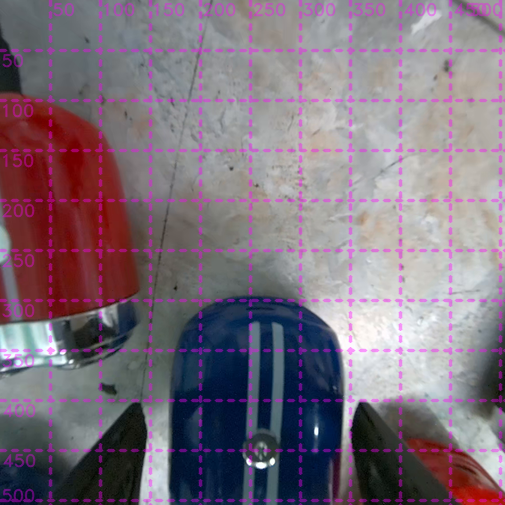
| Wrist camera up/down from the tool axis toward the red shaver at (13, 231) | Up |
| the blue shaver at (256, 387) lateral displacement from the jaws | Right 2 mm |
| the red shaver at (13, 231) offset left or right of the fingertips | Left 59 mm |
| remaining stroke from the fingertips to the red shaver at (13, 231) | 6 mm |
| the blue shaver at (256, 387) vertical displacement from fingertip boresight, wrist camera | Up 18 mm |
